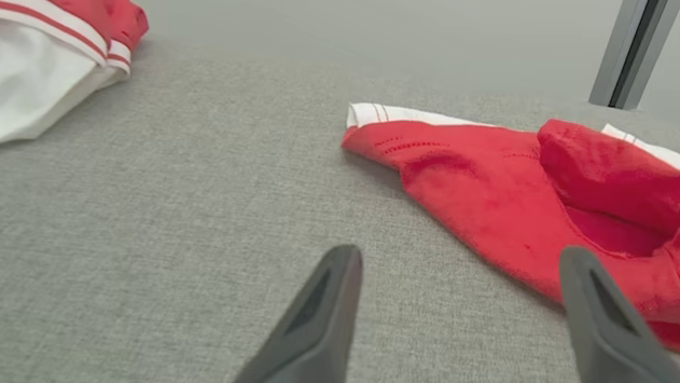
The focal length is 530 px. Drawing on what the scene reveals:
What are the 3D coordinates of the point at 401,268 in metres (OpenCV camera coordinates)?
(0.024, 0.031, 0.210)

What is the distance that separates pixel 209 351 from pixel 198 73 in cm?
22.4

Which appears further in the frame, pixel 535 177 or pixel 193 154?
pixel 193 154

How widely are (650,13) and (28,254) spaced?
2.181 ft

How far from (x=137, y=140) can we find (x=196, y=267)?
0.10 m

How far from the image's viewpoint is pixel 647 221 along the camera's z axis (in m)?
0.19

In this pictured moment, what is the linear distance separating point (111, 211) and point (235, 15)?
499 mm

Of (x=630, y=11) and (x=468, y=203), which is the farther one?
(x=630, y=11)

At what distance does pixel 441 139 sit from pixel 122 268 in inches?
5.30

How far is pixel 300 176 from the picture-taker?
0.861 ft

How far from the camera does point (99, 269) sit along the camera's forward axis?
0.702ft

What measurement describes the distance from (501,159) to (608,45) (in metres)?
0.48

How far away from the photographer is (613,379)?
70mm

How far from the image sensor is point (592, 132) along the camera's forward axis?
8.54 inches

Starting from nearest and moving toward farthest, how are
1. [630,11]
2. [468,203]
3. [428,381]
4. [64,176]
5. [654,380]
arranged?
[654,380]
[428,381]
[468,203]
[64,176]
[630,11]

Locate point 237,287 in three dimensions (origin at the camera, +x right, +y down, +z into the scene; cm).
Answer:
(-3.6, 3.5, 20.4)

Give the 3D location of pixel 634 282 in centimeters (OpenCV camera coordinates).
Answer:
(10.1, 3.1, 16.4)

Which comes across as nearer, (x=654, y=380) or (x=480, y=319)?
(x=654, y=380)

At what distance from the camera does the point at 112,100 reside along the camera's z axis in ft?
1.06

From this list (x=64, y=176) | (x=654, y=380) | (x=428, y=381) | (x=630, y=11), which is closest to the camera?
(x=654, y=380)

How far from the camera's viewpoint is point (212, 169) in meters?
0.27

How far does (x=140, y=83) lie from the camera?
0.35 m

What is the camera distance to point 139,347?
0.18 m
